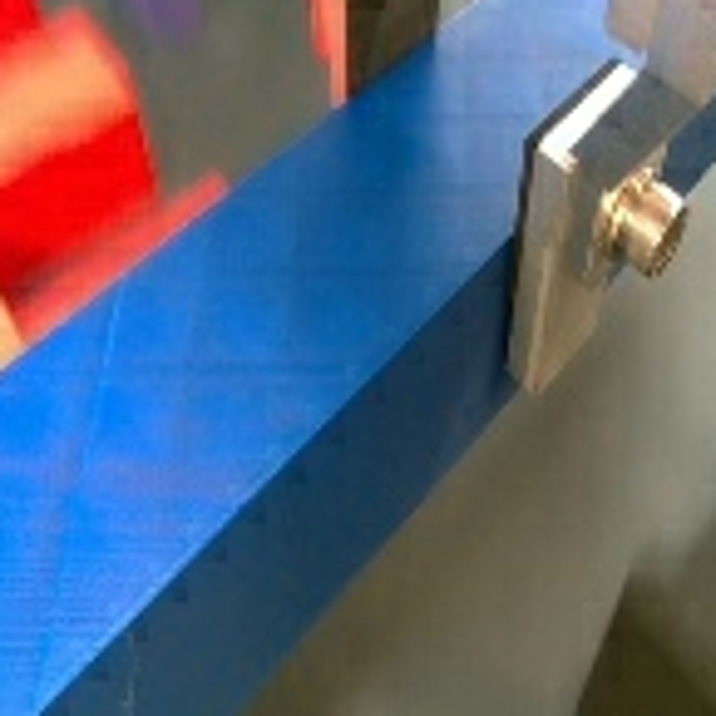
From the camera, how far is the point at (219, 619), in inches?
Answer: The point at (219, 619) sits about 4.0 in away.
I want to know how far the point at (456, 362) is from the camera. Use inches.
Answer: It's 4.7 in away.
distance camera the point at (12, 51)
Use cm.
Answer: 26.7 cm, roughly.
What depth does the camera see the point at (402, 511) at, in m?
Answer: 0.127 m or so.
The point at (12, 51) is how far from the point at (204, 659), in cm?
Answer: 21.8 cm
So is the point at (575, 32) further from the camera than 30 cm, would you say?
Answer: no
